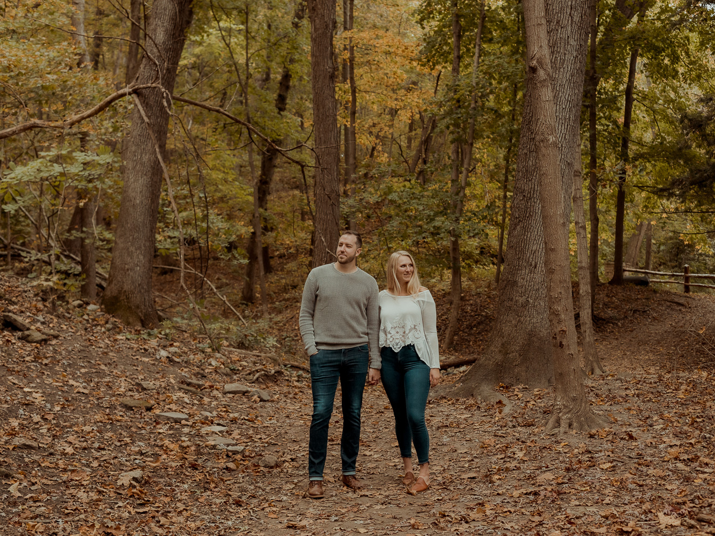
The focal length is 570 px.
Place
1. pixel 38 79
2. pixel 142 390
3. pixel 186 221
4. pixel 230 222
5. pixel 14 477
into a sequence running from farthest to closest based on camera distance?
pixel 230 222 → pixel 186 221 → pixel 38 79 → pixel 142 390 → pixel 14 477

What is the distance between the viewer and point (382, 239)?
14.3 meters

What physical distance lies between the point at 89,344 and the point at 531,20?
7.06 meters

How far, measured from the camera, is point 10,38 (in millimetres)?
10798

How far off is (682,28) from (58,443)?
14.3 metres

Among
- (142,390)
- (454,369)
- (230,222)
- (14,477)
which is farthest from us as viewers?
(230,222)

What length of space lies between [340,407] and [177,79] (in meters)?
18.6

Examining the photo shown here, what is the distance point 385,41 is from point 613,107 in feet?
22.1

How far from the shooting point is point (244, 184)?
19.8 meters

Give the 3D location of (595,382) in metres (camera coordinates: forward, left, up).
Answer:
(7.87, -3.33, -1.60)

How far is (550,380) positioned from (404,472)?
3070 mm

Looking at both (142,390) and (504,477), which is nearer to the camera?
(504,477)

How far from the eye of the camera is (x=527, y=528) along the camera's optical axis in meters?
3.63

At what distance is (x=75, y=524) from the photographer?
3.85 metres

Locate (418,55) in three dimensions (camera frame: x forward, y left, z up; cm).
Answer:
(1774, -190, 666)

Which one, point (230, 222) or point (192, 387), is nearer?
point (192, 387)

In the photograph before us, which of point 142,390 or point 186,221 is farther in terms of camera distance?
point 186,221

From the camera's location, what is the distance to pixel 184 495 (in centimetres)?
467

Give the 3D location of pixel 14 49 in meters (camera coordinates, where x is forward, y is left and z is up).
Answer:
(9.00, 5.36, 3.43)

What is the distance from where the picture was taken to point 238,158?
69.6 feet

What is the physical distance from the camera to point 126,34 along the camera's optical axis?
57.4 feet

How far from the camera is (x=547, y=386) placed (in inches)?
290

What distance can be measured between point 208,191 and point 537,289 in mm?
13285
